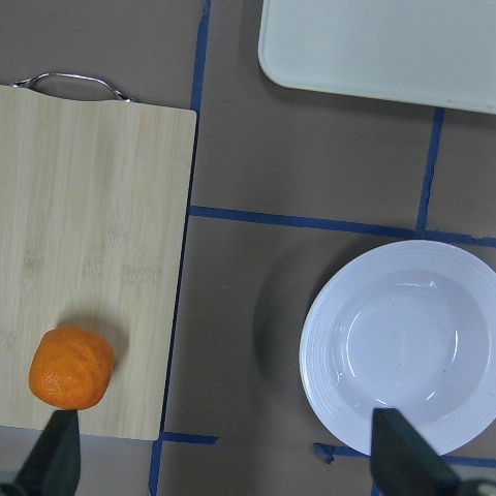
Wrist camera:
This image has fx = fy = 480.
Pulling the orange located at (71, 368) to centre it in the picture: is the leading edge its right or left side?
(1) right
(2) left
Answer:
(1) right
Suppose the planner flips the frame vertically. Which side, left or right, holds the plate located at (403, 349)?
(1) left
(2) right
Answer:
(2) right
